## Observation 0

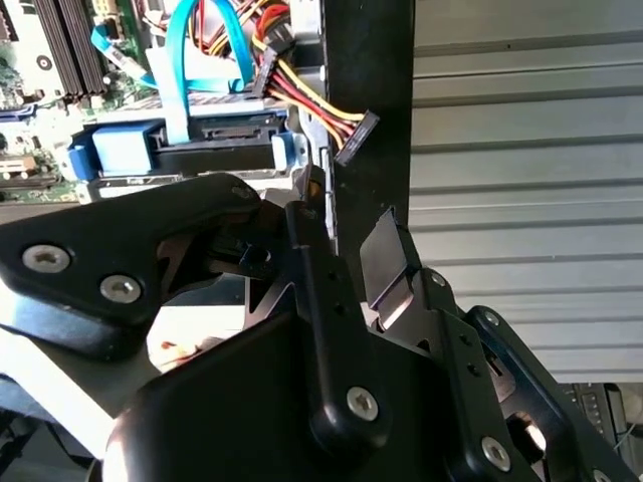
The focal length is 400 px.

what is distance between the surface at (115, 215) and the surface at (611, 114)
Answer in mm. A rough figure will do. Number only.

388

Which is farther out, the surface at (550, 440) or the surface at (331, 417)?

surface at (550, 440)

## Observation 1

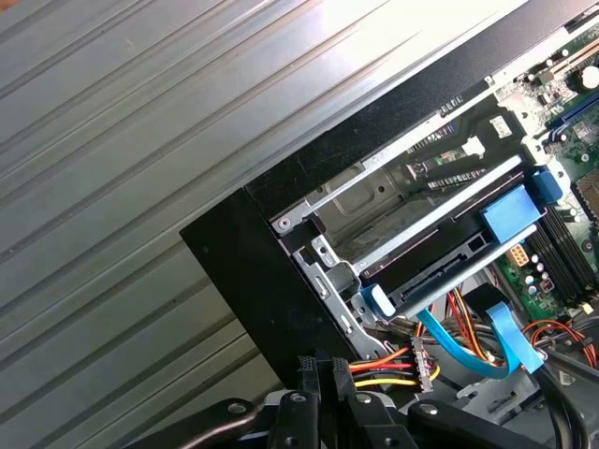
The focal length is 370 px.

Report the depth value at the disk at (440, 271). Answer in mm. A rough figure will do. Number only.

192

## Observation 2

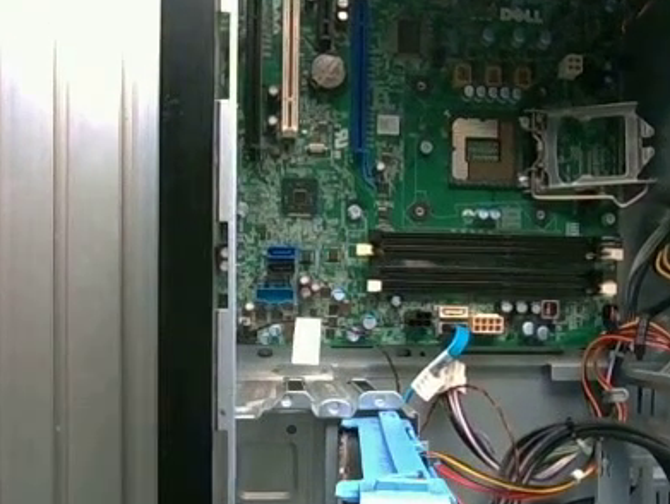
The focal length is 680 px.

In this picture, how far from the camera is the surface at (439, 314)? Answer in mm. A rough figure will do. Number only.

399

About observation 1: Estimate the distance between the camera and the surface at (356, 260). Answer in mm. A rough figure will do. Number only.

191

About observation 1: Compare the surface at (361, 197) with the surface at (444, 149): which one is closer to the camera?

surface at (444, 149)

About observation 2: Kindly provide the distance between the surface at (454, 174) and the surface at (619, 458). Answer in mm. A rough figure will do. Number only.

190

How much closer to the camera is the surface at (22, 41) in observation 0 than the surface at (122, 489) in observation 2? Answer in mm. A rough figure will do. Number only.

93

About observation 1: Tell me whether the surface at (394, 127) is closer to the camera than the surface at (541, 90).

Yes

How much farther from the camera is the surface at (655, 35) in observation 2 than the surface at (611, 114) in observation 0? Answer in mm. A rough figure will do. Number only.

76

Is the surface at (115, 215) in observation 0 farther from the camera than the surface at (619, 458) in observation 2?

No

